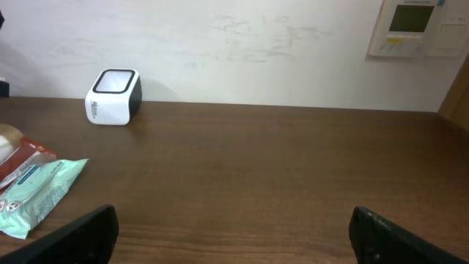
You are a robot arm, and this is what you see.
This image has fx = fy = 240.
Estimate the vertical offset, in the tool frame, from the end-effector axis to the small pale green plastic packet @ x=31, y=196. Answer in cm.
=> 11.0 down
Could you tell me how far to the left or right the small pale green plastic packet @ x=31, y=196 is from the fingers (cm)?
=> 23.2 left
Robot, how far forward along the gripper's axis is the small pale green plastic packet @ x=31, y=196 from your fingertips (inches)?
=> 5.6
